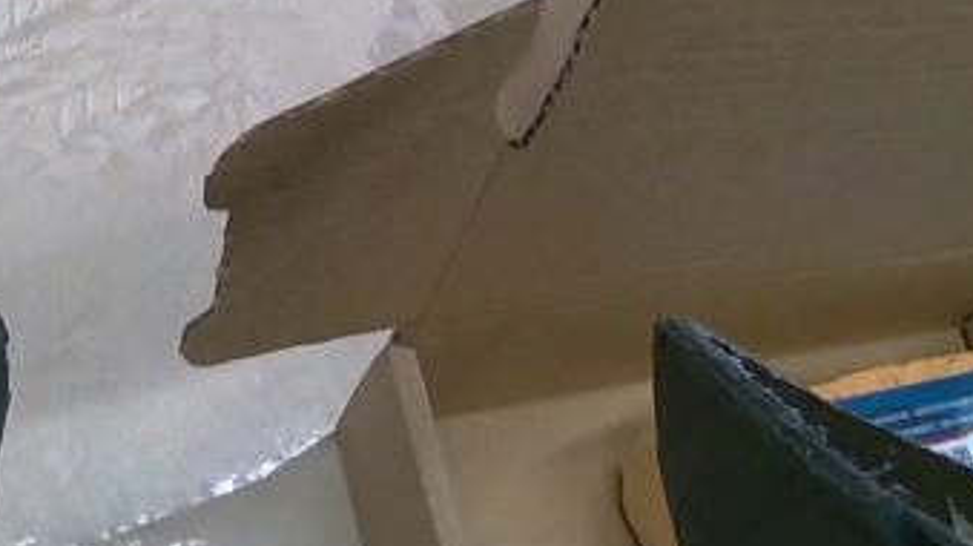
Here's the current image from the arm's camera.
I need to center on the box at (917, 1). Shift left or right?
right
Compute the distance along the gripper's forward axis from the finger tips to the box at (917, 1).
~35 mm
